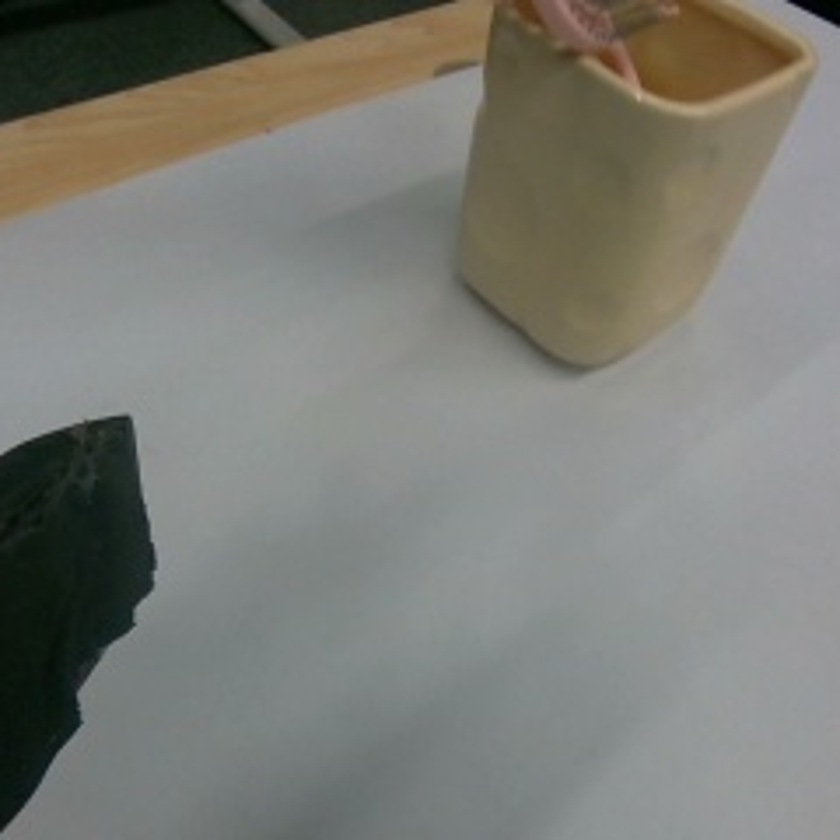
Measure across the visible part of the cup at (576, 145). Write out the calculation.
Real size ~ 9.8 cm
Edge pixels: (484, 98), (736, 227)
Size in the image = sqrt((736 - 484)**2 + (227 - 98)**2) = 283 px
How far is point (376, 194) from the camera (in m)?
0.34
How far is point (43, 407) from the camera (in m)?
0.25
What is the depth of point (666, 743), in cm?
20.8
